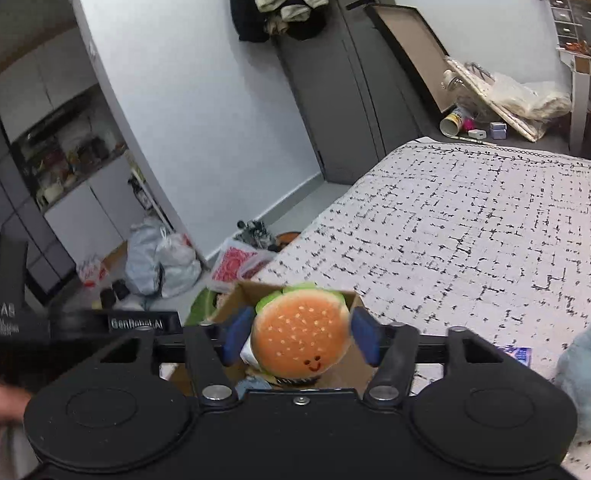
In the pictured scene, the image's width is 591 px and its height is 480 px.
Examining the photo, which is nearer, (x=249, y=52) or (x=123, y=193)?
(x=249, y=52)

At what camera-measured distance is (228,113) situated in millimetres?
1302

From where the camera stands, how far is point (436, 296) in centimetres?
30.3

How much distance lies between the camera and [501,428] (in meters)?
0.04

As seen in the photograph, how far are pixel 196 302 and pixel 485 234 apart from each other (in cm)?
121.1

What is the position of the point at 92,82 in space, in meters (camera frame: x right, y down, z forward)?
(-1.770, -1.369, 1.710)

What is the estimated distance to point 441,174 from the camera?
0.50m

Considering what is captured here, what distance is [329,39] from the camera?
1.12 meters

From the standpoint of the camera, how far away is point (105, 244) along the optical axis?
2038 millimetres

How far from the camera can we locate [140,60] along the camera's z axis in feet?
3.09

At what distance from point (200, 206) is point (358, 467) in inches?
54.87

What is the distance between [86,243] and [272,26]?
211.9 cm

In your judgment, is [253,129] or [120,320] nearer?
[120,320]

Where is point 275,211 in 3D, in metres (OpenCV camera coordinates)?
(-0.115, -0.163, 1.600)

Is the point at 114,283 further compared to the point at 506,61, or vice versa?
the point at 114,283

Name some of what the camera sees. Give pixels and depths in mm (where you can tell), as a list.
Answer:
- hamburger plush (301, 330): 120 mm
- box (243, 296): 328 mm
- pale blue plush (579, 364)

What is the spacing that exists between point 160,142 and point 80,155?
1576 millimetres

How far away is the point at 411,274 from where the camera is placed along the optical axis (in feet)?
1.14
